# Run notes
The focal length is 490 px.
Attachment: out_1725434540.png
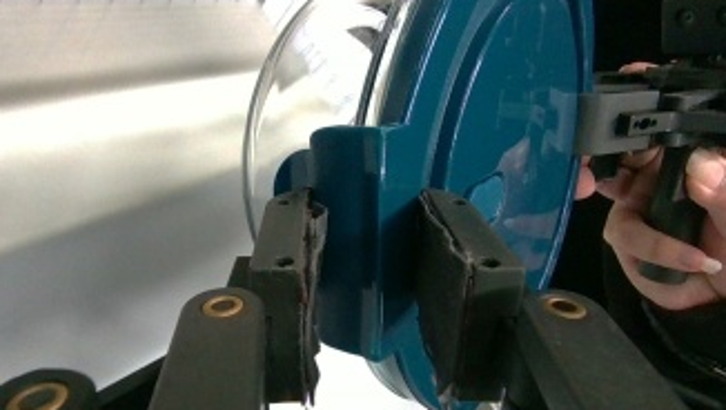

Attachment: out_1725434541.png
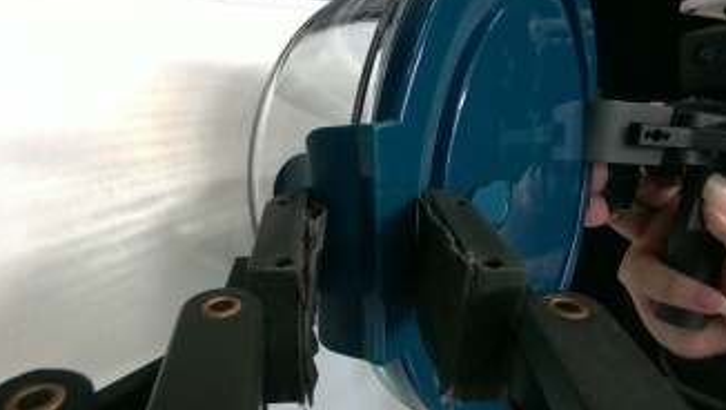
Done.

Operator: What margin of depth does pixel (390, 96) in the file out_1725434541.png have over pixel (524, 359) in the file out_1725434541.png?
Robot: The gap is 1.3 inches.
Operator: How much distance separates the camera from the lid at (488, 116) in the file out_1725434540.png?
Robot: Around 6.0 inches.
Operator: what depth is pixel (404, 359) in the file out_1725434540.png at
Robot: 4.8 inches from the camera.
